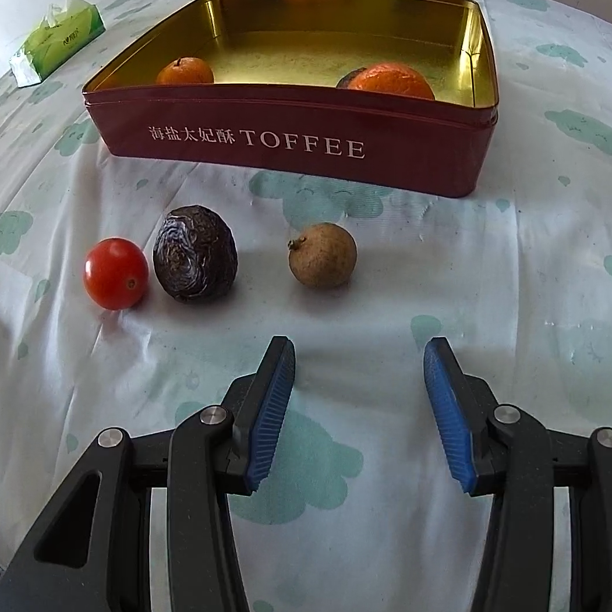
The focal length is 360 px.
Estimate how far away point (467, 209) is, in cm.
16.5
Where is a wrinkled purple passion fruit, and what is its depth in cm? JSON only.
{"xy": [194, 261], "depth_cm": 12.4}
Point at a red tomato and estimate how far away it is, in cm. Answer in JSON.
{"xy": [116, 273], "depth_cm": 12.0}
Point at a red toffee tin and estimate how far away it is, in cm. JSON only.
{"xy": [297, 139], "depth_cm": 15.8}
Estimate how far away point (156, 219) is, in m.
0.16
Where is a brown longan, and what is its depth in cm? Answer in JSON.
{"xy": [322, 256], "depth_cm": 12.7}
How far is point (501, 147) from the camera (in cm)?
19.1
